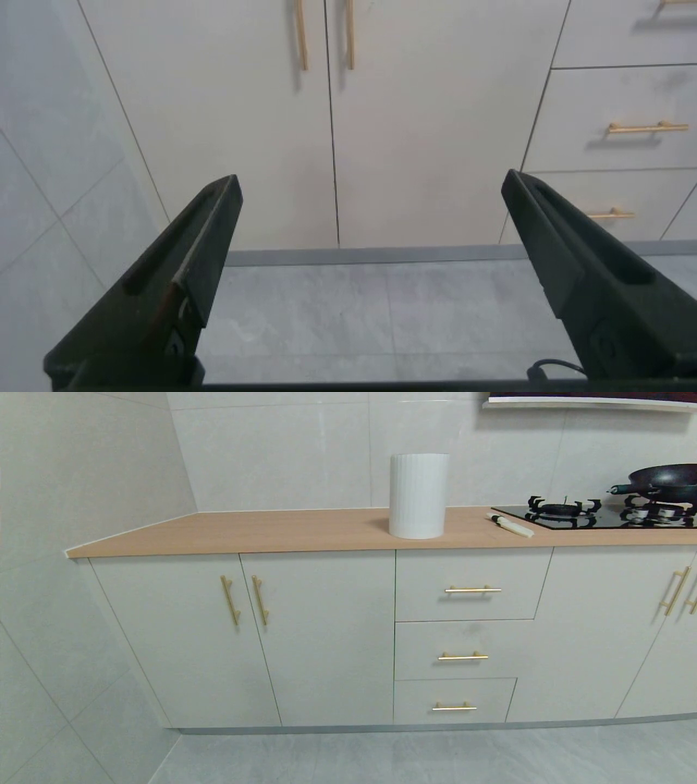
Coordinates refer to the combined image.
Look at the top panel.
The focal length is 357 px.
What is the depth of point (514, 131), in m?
0.72
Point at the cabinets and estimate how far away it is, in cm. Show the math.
Pixel: (437, 130)
Endpoints: (334, 123), (533, 123)
Apparent span = 533 - 334 = 199 px
Actual span ≈ 40.2 cm
Distance from the camera = focal length · actual span / apparent span = 357 · 40.2 / 199 = 72.1 cm
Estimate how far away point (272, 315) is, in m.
0.91
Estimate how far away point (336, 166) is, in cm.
77.5
